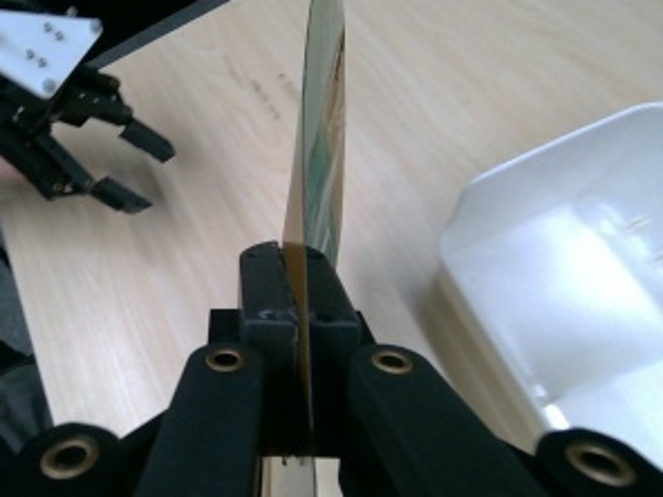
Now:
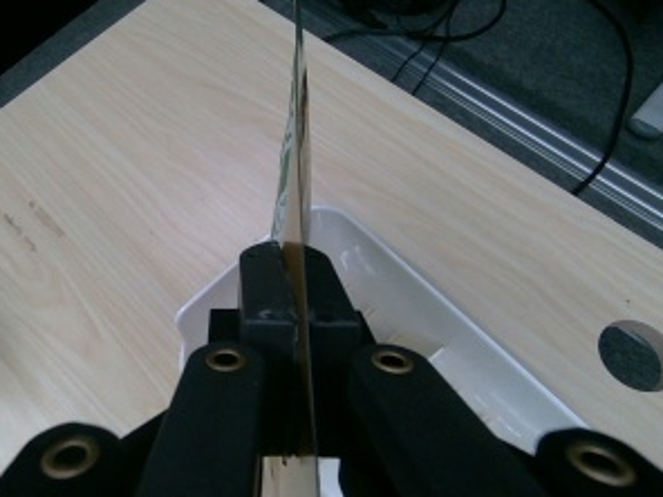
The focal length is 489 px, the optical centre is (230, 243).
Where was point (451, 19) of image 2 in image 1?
out of view
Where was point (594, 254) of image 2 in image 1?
out of view
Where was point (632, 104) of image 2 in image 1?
out of view
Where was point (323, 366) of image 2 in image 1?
on the gripper
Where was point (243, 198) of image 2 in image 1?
[514, 109]
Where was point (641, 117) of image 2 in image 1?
out of view
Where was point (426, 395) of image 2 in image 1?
on the gripper
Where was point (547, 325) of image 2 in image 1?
out of view
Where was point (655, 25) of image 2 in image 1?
out of view
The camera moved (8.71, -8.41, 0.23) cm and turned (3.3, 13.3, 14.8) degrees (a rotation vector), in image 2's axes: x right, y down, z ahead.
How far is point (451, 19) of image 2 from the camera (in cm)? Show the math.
Match in image 1: out of view, so can't triangulate
Estimated depth ≈ 134.2 cm
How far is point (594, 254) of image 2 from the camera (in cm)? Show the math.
Match in image 1: out of view, so can't triangulate
Estimated depth ≈ 36.9 cm
